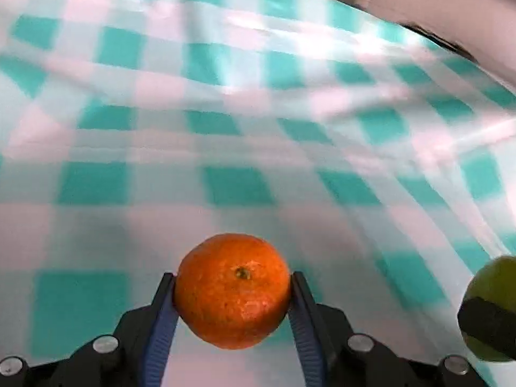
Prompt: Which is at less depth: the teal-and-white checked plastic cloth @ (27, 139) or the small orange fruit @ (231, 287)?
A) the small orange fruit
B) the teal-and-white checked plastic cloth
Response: A) the small orange fruit

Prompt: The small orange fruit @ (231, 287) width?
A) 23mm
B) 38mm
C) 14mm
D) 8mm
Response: B) 38mm

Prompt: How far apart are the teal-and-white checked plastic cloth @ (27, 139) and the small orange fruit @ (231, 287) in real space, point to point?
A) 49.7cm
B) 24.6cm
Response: B) 24.6cm

